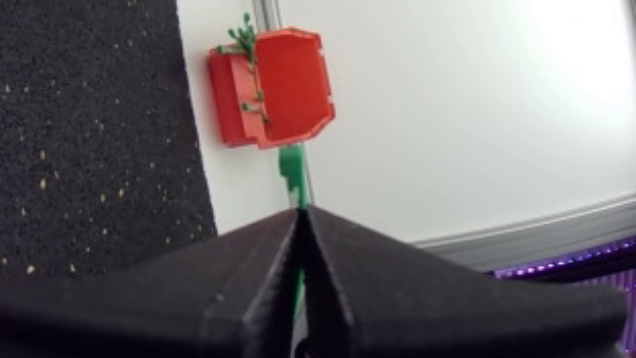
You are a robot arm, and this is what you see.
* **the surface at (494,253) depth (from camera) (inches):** 33.0
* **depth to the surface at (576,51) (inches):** 30.3
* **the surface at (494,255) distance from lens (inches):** 33.0
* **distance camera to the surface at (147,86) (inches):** 16.4
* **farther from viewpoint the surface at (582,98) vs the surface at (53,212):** surface at (582,98)
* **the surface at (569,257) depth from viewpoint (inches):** 101.8
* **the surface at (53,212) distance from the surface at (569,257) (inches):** 115.9
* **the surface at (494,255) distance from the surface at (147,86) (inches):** 27.5
